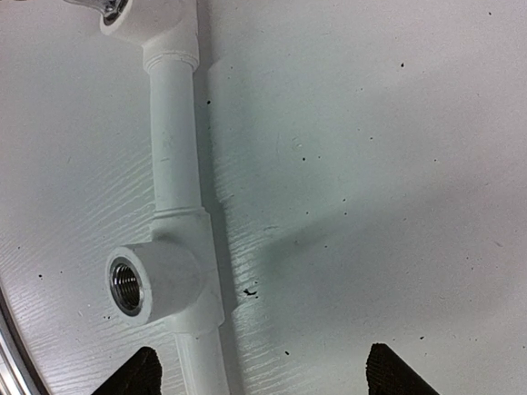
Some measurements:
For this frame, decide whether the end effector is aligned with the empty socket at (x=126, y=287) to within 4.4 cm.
No.

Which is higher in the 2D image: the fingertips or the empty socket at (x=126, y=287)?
The empty socket at (x=126, y=287).

